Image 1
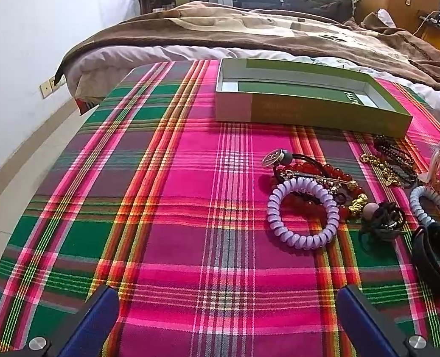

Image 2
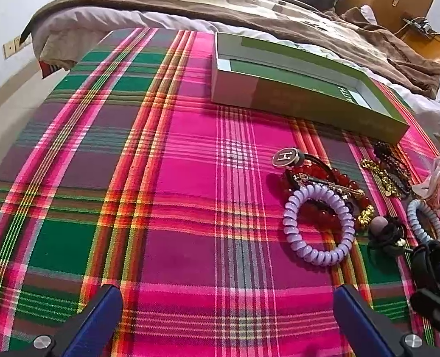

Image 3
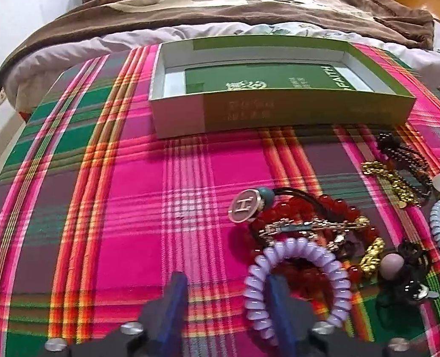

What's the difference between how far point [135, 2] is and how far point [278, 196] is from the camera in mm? ~603 millimeters
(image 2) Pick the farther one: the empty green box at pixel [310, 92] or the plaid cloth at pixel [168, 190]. the empty green box
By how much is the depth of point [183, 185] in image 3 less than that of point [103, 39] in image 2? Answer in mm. 176 millimeters
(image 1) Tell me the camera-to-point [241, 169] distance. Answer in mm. ~223 millimeters
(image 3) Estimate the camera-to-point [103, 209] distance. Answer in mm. ~158 millimeters
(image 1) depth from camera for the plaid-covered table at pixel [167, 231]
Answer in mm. ~173 millimeters
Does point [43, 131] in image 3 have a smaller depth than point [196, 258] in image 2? no
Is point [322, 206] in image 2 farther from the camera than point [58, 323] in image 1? yes
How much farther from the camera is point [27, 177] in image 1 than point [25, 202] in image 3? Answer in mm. 886 millimeters
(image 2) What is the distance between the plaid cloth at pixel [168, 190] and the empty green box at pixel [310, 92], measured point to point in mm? ~168 millimeters
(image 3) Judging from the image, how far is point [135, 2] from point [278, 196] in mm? ~958 millimeters
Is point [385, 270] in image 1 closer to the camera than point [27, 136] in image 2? yes
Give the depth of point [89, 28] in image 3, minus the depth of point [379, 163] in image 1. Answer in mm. 368 millimeters
